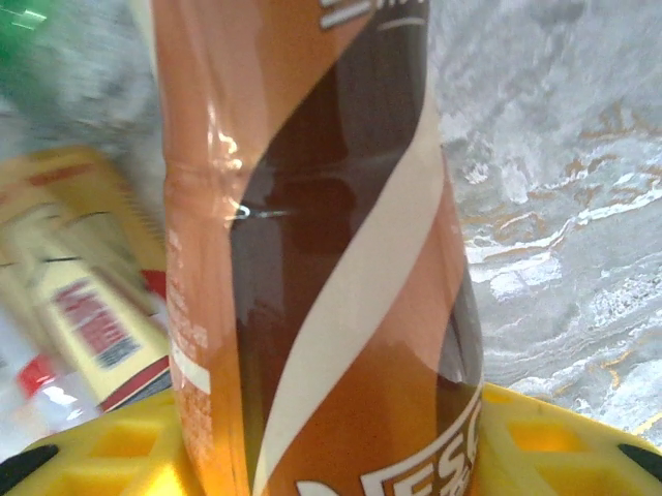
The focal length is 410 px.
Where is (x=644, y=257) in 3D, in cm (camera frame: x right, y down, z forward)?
(12.5, 0.4, 16.0)

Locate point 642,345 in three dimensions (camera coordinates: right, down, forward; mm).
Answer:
(134, 42, 173)

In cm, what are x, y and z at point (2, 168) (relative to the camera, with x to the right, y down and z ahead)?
(-12.1, -2.9, 14.7)

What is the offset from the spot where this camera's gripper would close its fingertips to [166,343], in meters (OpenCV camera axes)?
(-0.065, 0.001, 0.062)

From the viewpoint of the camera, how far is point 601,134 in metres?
0.149

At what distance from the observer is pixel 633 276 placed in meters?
0.164

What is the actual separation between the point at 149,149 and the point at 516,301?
0.182m

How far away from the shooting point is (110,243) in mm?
157

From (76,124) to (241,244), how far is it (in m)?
0.189

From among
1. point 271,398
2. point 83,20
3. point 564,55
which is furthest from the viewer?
point 83,20

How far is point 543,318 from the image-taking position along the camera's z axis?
17.8 centimetres

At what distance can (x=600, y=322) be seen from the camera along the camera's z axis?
173mm

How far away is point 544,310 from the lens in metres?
0.177

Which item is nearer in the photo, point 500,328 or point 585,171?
point 585,171

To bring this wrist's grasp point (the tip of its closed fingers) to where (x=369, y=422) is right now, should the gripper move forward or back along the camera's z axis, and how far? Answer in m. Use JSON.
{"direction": "back", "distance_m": 0.039}

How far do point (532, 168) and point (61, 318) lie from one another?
0.615 ft

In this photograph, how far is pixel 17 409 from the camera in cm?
21.5

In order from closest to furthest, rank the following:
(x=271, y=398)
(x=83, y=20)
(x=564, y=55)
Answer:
1. (x=271, y=398)
2. (x=564, y=55)
3. (x=83, y=20)

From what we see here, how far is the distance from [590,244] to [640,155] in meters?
0.037

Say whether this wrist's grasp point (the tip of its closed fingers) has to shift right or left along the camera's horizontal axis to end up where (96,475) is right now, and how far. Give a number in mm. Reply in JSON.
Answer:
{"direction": "left", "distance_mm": 35}

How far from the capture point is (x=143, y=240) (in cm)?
16.6

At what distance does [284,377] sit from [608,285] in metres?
0.167

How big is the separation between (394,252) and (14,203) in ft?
0.511

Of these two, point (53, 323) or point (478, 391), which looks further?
point (53, 323)

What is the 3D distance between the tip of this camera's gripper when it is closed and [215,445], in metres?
0.039

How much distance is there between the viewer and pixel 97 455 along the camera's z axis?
64 millimetres
